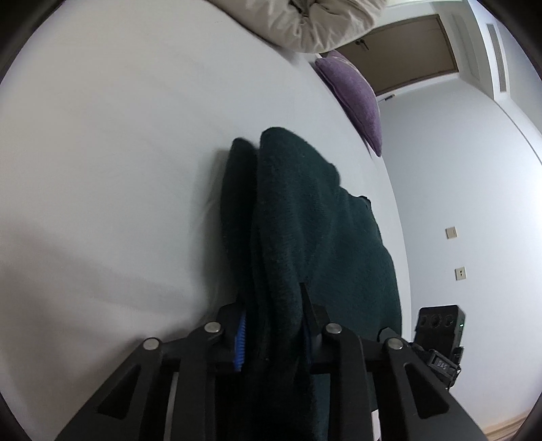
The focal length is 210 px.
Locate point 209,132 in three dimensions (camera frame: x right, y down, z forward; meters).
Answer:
(-0.045, -0.072, 0.130)

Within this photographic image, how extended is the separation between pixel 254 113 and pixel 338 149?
237mm

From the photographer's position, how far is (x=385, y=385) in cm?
5.0

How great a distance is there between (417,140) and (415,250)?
1.14 meters

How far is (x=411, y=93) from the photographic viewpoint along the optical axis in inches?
68.03

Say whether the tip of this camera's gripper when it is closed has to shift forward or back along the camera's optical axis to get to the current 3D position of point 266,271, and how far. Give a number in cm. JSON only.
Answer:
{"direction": "back", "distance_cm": 3.2}

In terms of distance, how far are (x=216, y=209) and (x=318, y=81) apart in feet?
1.78

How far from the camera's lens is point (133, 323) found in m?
0.07

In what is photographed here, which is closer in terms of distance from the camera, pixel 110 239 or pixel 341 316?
pixel 110 239

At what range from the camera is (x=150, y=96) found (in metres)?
0.10

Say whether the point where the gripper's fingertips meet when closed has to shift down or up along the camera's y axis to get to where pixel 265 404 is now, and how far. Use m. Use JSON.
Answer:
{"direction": "down", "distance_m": 0.049}

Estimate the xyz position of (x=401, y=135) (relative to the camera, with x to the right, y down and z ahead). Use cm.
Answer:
(136.7, -104.5, 169.7)

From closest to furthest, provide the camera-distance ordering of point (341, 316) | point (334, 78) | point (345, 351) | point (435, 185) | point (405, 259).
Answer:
point (345, 351), point (341, 316), point (334, 78), point (405, 259), point (435, 185)

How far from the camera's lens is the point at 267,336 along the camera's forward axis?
0.298ft

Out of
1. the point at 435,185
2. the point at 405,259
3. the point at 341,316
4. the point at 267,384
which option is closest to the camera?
the point at 267,384

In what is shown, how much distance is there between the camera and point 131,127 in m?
0.09

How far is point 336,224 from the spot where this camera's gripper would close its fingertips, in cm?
7.6

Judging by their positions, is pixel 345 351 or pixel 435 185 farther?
pixel 435 185

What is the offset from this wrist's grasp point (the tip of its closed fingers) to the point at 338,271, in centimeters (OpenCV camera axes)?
(5.0, -0.7, 1.6)

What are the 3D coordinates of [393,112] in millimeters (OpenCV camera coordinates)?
(1455, -1447, 1846)

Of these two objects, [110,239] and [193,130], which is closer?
[110,239]

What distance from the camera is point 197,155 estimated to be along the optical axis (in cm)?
11.9

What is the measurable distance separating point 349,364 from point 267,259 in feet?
0.20

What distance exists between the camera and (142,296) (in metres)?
0.08

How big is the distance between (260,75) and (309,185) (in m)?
0.19

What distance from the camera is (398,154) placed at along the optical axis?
1.66 metres

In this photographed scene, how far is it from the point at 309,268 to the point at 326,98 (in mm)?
499
